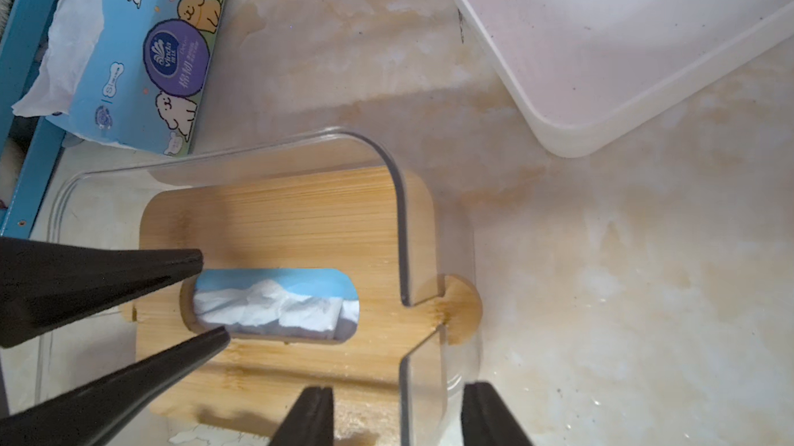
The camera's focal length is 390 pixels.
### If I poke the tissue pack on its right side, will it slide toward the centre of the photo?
no

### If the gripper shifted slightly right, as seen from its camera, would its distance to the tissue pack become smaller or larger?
larger

